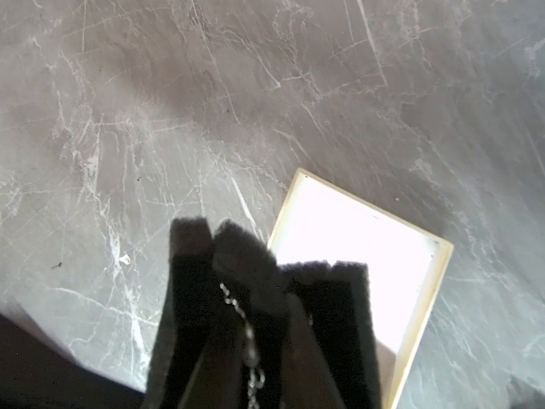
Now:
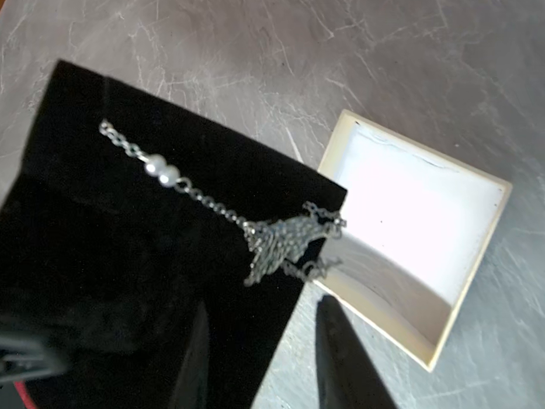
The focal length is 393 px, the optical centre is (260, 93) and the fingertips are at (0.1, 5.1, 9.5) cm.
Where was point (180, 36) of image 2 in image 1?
[110, 72]
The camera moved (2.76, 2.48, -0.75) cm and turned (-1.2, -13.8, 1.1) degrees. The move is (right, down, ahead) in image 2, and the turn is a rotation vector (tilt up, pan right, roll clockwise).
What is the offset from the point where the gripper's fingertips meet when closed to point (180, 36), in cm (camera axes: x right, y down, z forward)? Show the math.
Same point in image 1: (110, 72)
Lens distortion: small
With the camera's turn undone = (110, 72) rotated by (1.2, 13.8, -1.1) degrees = (211, 67)
Parallax in x = 211 - 180 = 31 px
Pixels from centre = 211 - 260 = -49 px
Depth = (focal length × move right - pixels from centre × move ahead) / parallax = (393 × 2.76 - (-49) × (-0.75)) / 31 = (1084.68 - 36.75) / 31 = 1047.93 / 31 = 33.8 cm
Right of the camera ≈ -7.0 cm
Down from the camera ≈ -4.5 cm
Offset = (right, down, depth) - fingertips = (-7.0, -4.5, 33.8) - (0.1, 5.1, 9.5) = (-7.1, -9.6, 24.3) cm
Between the fingers? no
